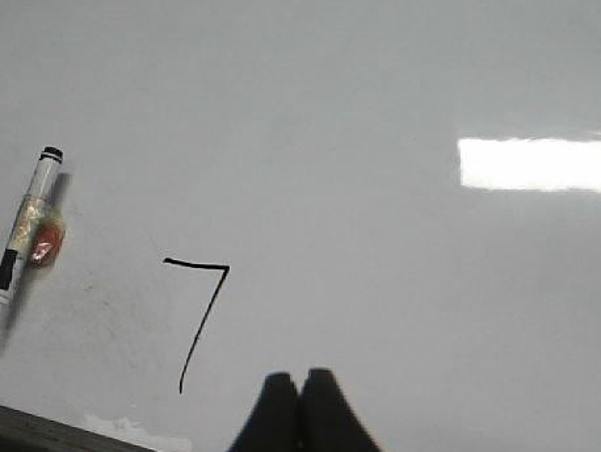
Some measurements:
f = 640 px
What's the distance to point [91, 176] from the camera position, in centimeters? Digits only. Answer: 47.8
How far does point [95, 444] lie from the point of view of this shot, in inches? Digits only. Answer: 15.3
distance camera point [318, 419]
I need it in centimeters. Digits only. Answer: 9.2
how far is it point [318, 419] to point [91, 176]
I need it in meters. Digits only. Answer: 0.422
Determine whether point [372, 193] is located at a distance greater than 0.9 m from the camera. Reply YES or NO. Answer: NO
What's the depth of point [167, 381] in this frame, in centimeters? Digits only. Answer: 39.2
